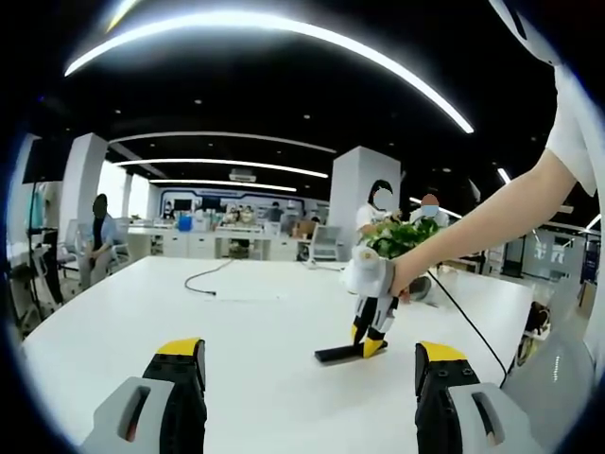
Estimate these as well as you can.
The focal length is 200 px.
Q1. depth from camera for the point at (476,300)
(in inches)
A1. The point at (476,300) sits about 24.8 inches away.

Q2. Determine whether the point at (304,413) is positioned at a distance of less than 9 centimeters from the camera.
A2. No.

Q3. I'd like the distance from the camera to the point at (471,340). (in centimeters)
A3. Roughly 34.4 centimeters.

